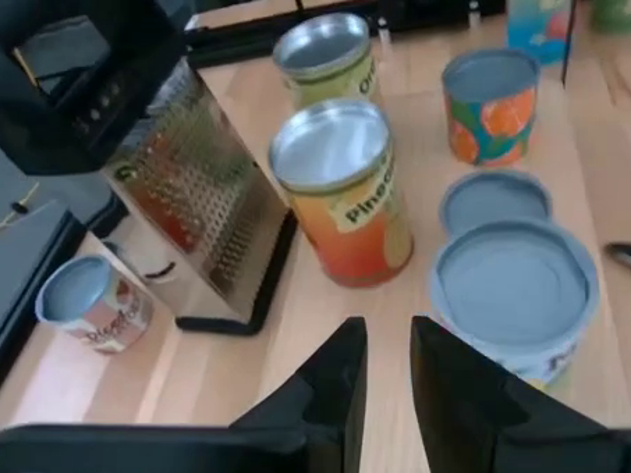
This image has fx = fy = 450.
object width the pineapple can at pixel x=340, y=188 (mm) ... 55
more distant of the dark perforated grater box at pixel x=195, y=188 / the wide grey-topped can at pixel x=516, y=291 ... dark perforated grater box
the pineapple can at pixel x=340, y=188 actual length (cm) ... 11.3
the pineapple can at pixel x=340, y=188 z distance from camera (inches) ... 8.8
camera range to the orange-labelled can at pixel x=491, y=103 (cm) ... 28.8
